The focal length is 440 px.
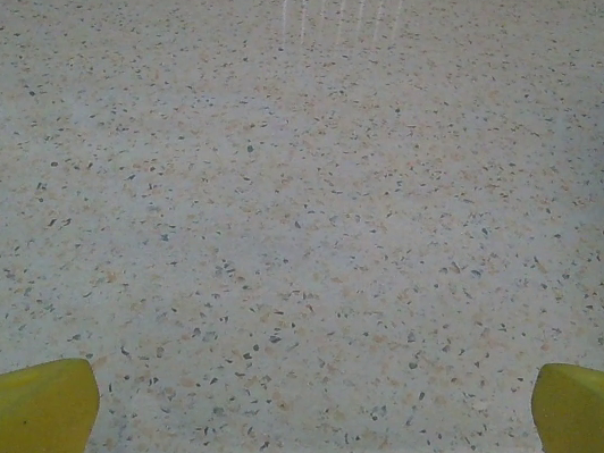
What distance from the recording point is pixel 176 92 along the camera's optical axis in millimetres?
269

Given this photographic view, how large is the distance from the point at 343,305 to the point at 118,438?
0.094m

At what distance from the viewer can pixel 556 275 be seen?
0.197 m

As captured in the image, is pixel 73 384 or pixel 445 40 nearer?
pixel 73 384

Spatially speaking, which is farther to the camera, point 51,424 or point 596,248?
point 596,248

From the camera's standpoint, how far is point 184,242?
198mm

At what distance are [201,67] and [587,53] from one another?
286 millimetres

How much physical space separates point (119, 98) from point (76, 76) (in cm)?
3.8

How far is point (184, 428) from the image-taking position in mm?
149

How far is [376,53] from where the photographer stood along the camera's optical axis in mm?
311

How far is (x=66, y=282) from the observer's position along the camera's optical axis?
0.182 meters

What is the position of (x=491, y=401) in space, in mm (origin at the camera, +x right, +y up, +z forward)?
(69, -64, 160)

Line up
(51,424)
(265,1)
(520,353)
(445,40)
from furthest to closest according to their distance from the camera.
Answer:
(265,1) > (445,40) > (520,353) > (51,424)

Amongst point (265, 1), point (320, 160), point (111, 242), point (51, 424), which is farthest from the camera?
point (265, 1)

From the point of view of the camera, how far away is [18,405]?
72 mm

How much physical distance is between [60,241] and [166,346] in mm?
73

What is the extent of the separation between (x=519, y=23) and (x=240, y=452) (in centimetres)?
37.5

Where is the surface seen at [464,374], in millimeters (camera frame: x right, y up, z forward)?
(62, -56, 166)

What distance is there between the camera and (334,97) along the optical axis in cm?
27.4

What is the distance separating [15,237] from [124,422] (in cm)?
10.2

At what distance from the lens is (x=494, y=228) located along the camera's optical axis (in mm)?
213

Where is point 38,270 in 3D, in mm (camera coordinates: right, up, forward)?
(-111, -19, 185)

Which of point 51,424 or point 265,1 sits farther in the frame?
point 265,1
